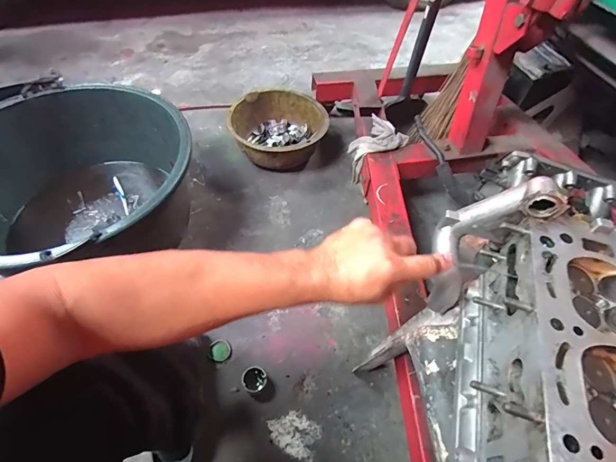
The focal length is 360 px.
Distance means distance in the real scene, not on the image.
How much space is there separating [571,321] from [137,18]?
2289mm

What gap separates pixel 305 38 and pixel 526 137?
1152 mm

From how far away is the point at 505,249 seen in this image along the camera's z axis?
16.18 inches

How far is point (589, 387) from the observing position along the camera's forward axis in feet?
0.92

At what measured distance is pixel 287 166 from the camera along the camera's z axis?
114.6cm

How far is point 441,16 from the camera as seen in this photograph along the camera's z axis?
187.1 cm

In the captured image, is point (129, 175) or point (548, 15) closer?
point (548, 15)

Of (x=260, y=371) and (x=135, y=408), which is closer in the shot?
(x=135, y=408)

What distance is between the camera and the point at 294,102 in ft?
4.12

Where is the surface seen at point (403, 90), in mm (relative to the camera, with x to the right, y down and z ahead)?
(318, -468, 1188)

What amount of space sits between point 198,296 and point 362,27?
6.326 feet

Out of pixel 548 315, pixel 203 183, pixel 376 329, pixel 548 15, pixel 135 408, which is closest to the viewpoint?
pixel 548 315

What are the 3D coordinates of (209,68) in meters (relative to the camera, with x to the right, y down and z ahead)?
(-0.430, -0.704, 1.556)

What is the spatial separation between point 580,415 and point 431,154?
81.0 cm

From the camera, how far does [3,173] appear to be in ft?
3.31

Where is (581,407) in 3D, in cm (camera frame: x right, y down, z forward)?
(20.4, 13.2, 26.7)

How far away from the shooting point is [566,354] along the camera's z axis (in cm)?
28.9

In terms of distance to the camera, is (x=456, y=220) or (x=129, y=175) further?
(x=129, y=175)

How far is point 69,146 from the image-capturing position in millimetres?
1084

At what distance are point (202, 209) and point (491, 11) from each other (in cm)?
88.4

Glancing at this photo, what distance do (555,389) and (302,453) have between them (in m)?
0.58

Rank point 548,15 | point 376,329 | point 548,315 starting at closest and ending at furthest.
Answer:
point 548,315 → point 548,15 → point 376,329

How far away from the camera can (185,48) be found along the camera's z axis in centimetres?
168.1
